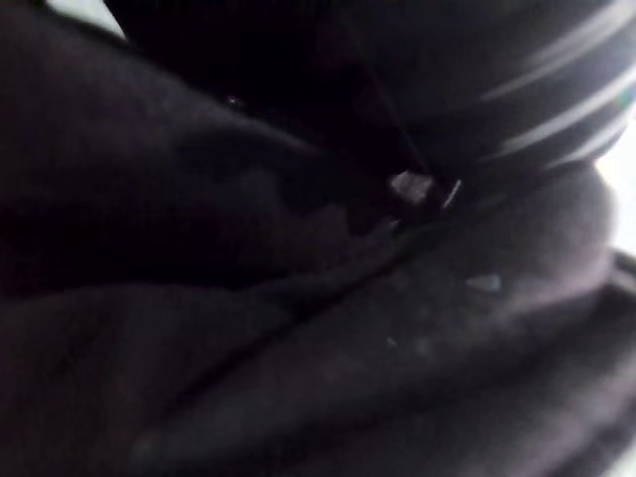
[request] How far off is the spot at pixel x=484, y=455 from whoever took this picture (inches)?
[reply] 2.0 in.
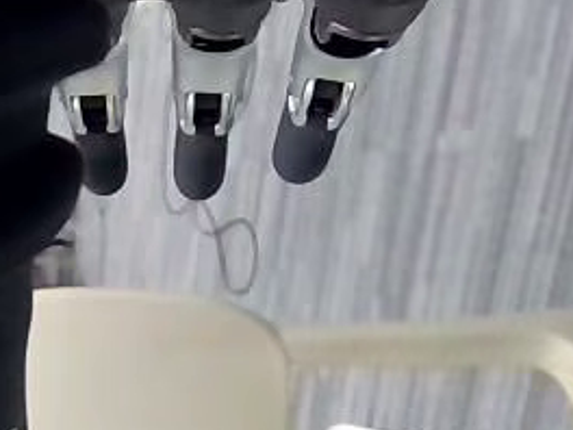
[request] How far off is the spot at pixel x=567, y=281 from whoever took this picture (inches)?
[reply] 31.6 in.
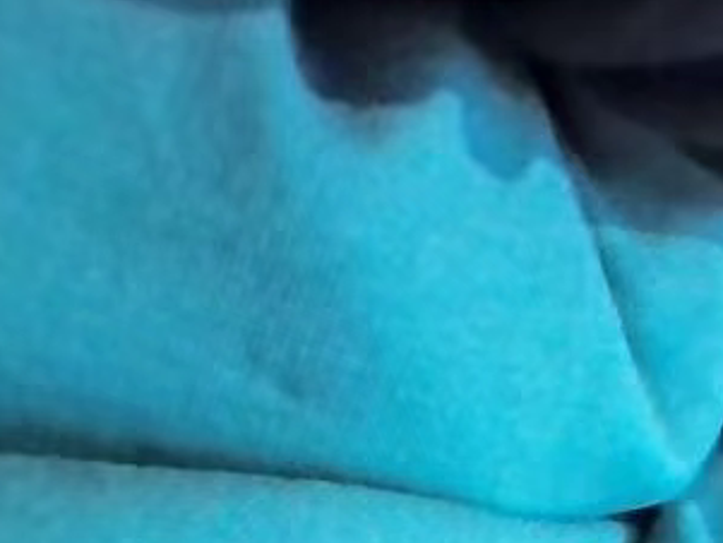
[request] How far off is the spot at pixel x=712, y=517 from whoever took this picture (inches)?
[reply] 2.8 in.
